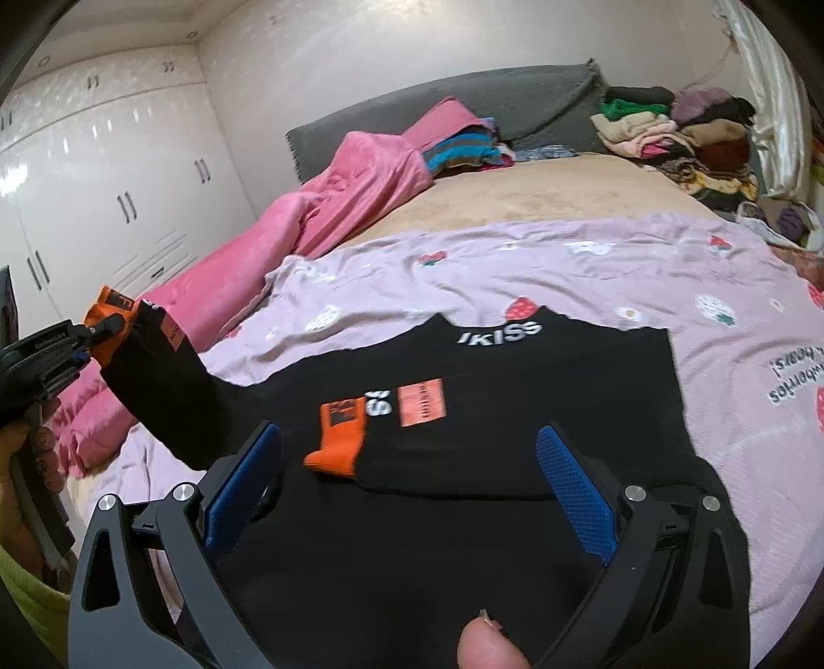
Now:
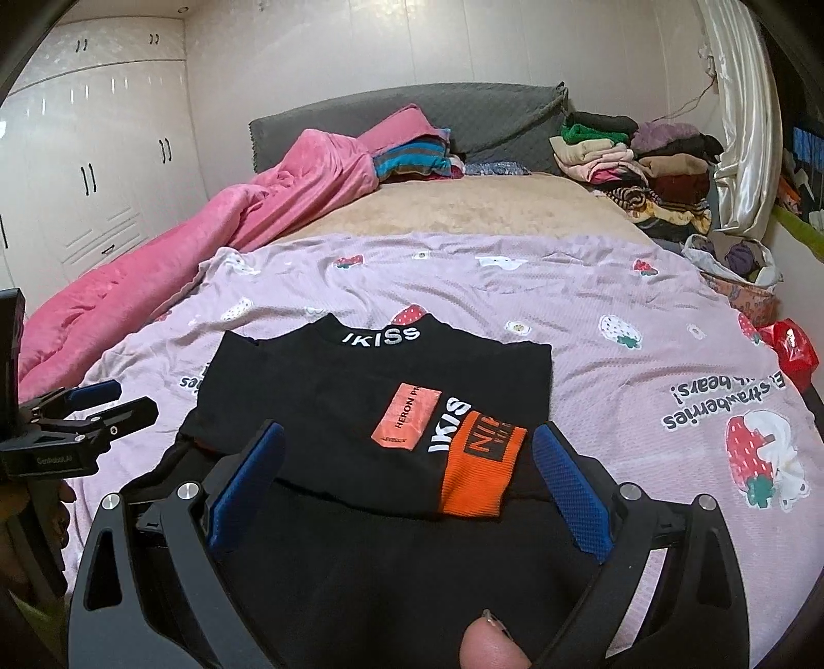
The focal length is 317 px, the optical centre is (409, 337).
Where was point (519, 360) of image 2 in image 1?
[641, 346]
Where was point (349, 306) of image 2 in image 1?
[453, 305]
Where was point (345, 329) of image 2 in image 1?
[458, 329]
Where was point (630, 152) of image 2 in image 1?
[672, 123]
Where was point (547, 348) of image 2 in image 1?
[665, 332]
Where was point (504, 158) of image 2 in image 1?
[549, 142]
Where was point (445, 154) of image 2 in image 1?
[493, 143]
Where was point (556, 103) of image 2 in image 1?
[590, 80]
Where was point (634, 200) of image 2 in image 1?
[684, 172]
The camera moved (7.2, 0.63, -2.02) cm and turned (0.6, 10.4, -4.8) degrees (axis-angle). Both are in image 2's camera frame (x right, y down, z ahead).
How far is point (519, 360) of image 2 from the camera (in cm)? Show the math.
Same point in image 1: (641, 346)
Lens distortion: too large to triangulate
Depth ≈ 31.1 cm
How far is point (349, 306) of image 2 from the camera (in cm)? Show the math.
Same point in image 1: (453, 305)
Lens distortion: small
Corrected for the turn = (453, 305) rotated by (-0.6, -10.4, 4.8) degrees = (398, 310)
Shift in x = 398 - 349 = 49 px
Pixels from centre = 398 - 409 = -11 px
Depth = (focal length · move right - pixels from centre · move ahead) / shift = (317 · 7.2 - (-11) · (-2.02)) / 49 = (2282.4 - 22.22) / 49 = 2260.18 / 49 = 46.1 cm
